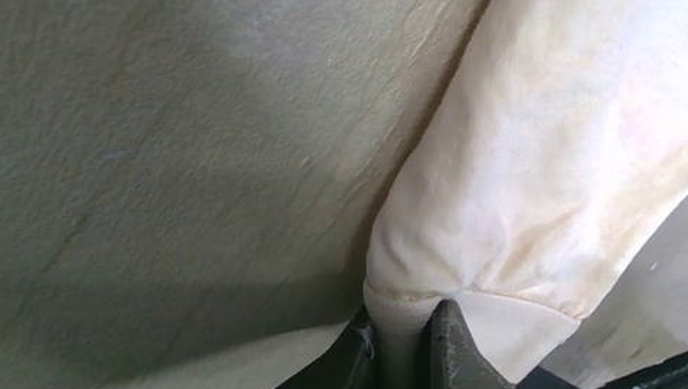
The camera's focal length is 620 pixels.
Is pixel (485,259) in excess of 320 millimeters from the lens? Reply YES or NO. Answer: NO
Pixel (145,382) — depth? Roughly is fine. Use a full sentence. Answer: Judging by eye, pixel (145,382) is 130 millimeters from the camera.
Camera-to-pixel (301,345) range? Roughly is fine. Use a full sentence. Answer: Along the camera's viewing axis, pixel (301,345) is 150 millimeters out.
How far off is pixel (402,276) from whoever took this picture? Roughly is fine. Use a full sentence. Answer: The photo places pixel (402,276) at a depth of 128 millimeters.
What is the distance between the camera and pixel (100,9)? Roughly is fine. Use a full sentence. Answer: The camera is separated from pixel (100,9) by 81 millimeters.
